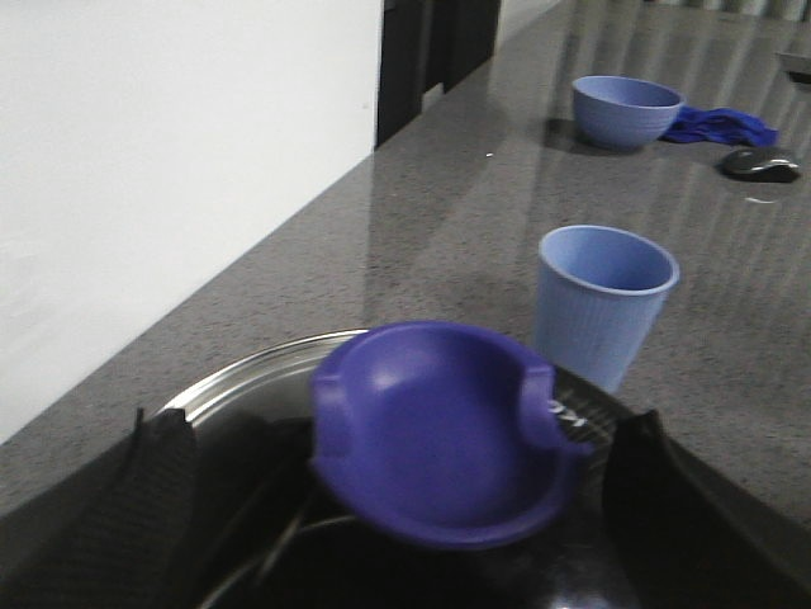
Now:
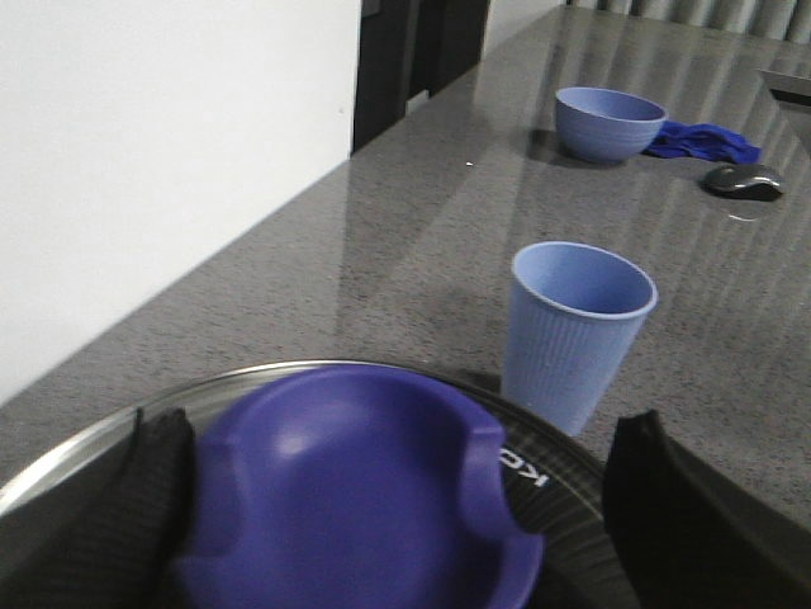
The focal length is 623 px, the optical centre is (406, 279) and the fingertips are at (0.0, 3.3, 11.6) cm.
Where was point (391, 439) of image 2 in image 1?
[461, 378]
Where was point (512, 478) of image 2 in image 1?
[556, 417]
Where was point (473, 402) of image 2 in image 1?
[526, 349]
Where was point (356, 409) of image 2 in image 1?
[430, 355]
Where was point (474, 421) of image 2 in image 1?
[528, 362]
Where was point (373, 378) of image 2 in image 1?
[442, 331]
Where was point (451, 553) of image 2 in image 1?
[516, 461]
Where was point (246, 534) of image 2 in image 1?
[355, 444]
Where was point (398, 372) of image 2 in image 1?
[461, 326]
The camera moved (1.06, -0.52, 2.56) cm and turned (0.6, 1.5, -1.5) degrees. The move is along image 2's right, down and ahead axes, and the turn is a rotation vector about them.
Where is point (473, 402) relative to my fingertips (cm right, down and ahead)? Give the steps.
Match in image 1: (526, 349)
Lens distortion: small
With the camera's turn undone = (526, 349) rotated by (-0.6, -1.5, 1.5) degrees = (507, 358)
Shift in y = 358 - 402 = -44 px
Pixels from centre = 358 - 279 = 79 px
Depth = (focal length × move down - pixels from centre × move ahead) / shift = (623 × (-0.52) - 79 × 2.56) / (-44) = (-323.96 - 202.24) / (-44) = -526.2 / (-44) = 12.0 cm
Right of the camera = (x - centre x) × depth / focal length = (473 - 406) × 12.0 / 623 = 1.3 cm
Down from the camera = (y - centre y) × depth / focal length = (402 - 279) × 12.0 / 623 = 2.4 cm
Offset = (right, down, depth) - fingertips = (1.3, 2.4, 12.0) - (0.0, 3.3, 11.6) = (1.3, -0.9, 0.4) cm
If I closed now, would that point be between the fingertips? maybe
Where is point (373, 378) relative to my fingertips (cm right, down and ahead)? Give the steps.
Match in image 1: (442, 331)
Lens distortion: small
With the camera's turn undone = (442, 331) rotated by (-0.6, -1.5, 1.5) degrees = (424, 338)
Shift in x = 424 - 373 = 51 px
Pixels from centre = 424 - 406 = 18 px
Depth = (focal length × move right - pixels from centre × move ahead) / shift = (623 × 1.06 - 18 × 2.56) / 51 = (660.38 - 46.08) / 51 = 614.3 / 51 = 12.0 cm
Right of the camera = (x - centre x) × depth / focal length = (373 - 406) × 12.0 / 623 = -0.6 cm
Down from the camera = (y - centre y) × depth / focal length = (378 - 279) × 12.0 / 623 = 1.9 cm
Offset = (right, down, depth) - fingertips = (-0.6, 1.9, 12.0) - (0.0, 3.3, 11.6) = (-0.6, -1.4, 0.4) cm
If I closed now, would that point be between the fingertips? maybe
